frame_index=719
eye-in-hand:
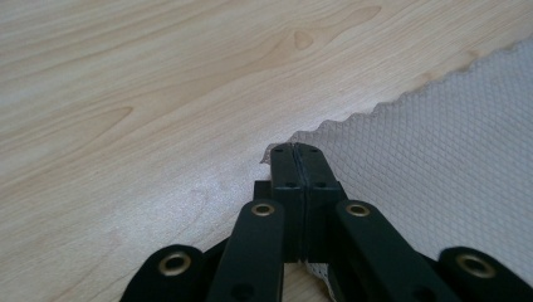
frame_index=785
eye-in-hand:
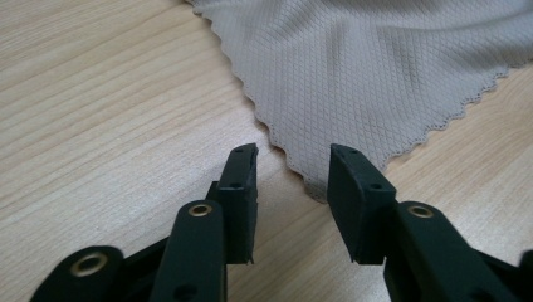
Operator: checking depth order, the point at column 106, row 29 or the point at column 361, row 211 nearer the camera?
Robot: point at column 361, row 211
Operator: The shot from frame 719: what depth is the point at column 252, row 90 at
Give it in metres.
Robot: 0.149
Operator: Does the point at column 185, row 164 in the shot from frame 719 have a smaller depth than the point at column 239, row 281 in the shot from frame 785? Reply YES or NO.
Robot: NO
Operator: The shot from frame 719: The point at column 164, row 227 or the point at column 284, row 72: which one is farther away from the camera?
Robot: point at column 284, row 72
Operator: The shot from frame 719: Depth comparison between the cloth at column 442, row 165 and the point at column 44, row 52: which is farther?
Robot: point at column 44, row 52
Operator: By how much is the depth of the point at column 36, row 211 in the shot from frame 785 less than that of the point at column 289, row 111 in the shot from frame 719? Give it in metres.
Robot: 0.037
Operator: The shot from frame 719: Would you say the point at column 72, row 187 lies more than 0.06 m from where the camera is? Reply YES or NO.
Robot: YES
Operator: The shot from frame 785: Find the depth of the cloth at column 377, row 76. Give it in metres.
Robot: 0.142
